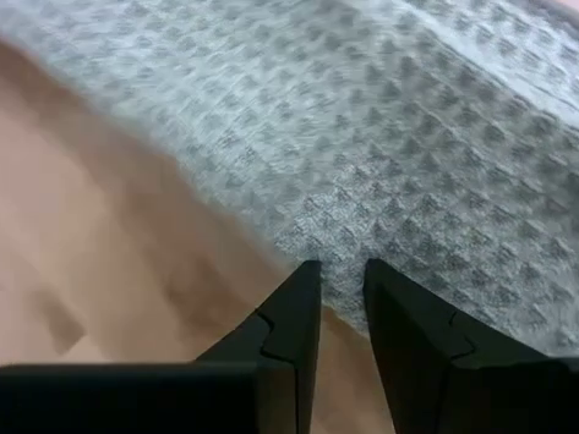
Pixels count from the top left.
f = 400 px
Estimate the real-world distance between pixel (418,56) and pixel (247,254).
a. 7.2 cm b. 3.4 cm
a.

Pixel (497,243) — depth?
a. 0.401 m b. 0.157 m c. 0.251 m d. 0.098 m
d.

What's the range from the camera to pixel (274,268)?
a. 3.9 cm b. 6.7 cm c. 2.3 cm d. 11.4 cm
d.

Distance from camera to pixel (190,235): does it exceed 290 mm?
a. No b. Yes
a.

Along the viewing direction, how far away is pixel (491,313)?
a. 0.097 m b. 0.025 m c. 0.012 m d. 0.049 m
a.

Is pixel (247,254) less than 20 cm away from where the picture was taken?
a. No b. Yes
b.

